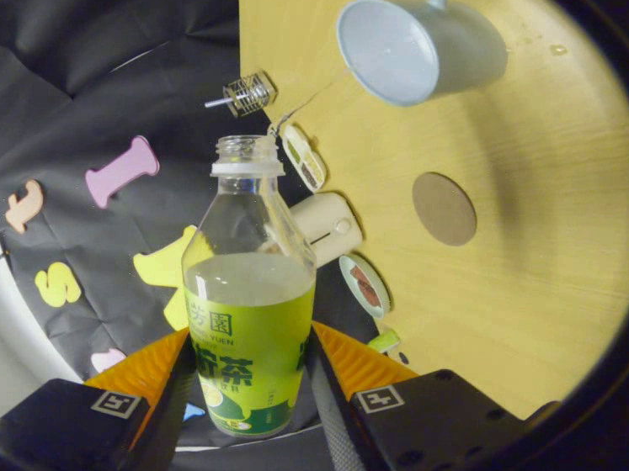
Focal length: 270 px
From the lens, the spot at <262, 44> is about 45 cm away.
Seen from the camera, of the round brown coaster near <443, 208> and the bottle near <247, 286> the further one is the round brown coaster.
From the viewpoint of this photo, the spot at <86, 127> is 61 cm away.
